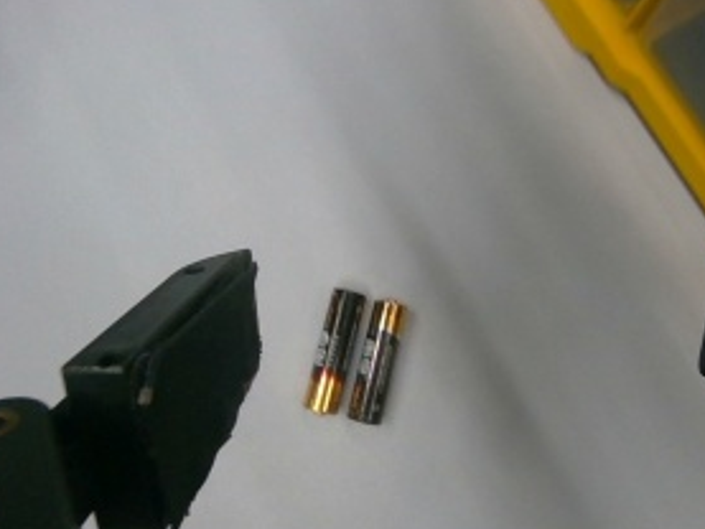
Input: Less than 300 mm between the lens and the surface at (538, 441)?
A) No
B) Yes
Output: B
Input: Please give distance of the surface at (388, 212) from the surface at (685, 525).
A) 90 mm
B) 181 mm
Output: B
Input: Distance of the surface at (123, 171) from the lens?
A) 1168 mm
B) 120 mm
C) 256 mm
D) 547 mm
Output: C
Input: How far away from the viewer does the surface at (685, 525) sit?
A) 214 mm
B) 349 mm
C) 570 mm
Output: A
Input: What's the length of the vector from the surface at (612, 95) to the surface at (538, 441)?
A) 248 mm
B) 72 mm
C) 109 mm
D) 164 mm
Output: D
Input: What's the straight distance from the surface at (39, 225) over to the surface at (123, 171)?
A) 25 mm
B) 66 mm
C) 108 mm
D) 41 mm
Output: D
